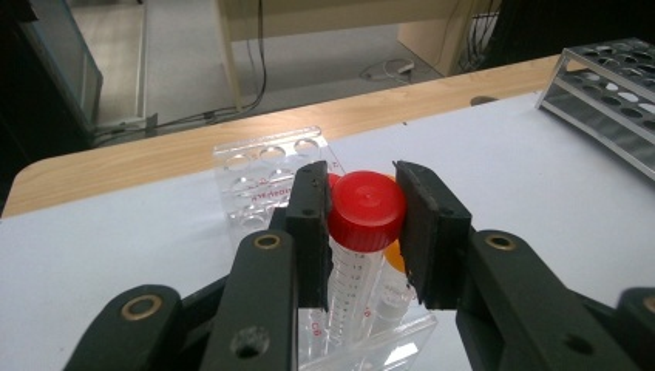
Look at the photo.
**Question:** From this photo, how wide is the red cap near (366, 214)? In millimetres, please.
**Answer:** 20 mm

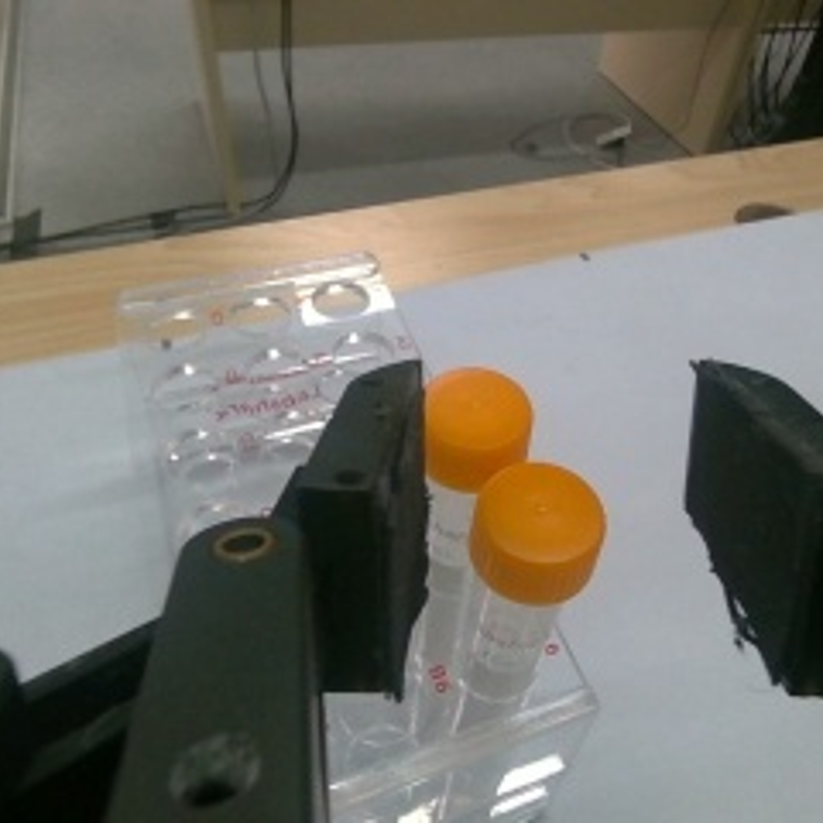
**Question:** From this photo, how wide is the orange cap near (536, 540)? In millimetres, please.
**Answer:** 20 mm

